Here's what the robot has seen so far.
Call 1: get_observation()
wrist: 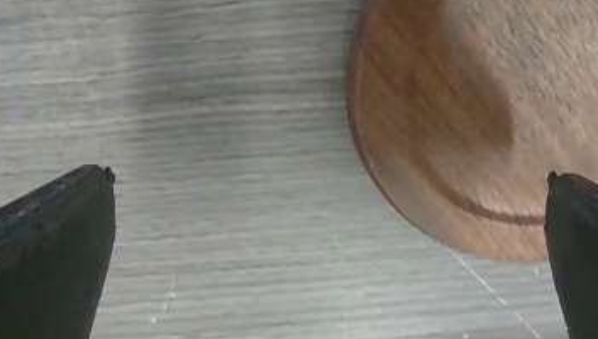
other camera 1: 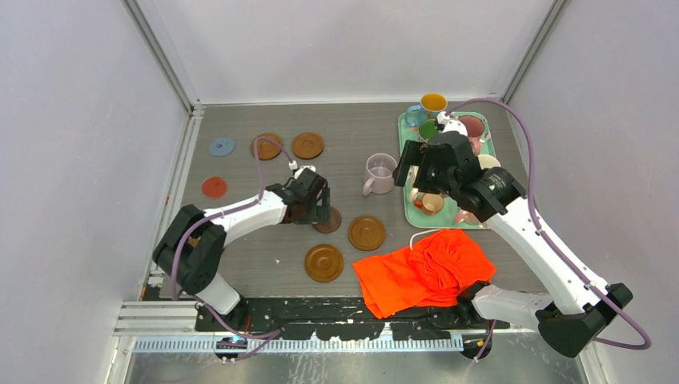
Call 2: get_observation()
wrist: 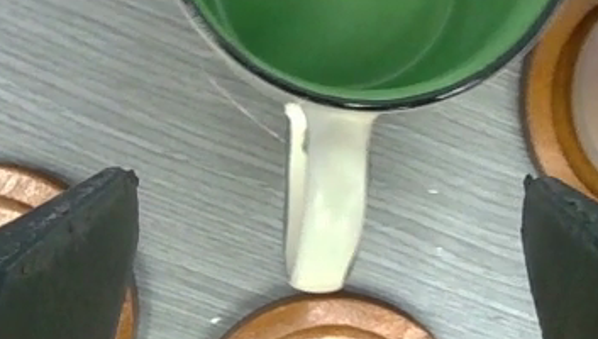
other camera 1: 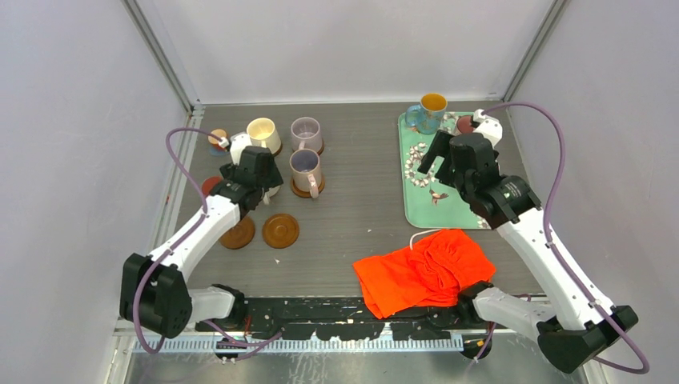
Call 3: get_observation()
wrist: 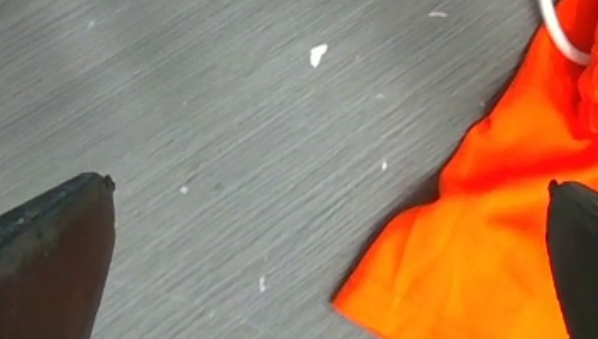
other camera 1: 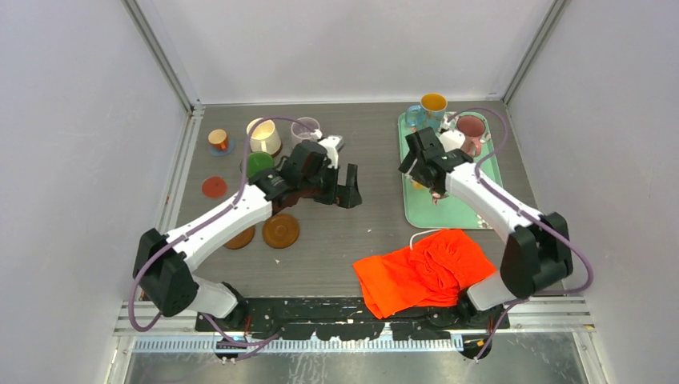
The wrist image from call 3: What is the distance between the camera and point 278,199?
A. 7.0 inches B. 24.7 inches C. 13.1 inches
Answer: C
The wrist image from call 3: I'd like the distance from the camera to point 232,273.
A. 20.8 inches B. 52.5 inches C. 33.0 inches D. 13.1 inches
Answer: D
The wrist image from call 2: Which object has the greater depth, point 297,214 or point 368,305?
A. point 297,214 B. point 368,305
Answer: B
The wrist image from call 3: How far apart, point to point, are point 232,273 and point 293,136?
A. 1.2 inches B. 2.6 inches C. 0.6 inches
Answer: B
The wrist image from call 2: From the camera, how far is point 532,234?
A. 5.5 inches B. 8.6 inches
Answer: A
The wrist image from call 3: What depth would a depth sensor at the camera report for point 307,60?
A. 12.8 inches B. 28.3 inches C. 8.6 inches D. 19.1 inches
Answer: A
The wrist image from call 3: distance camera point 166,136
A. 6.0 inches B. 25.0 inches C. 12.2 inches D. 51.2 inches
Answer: C
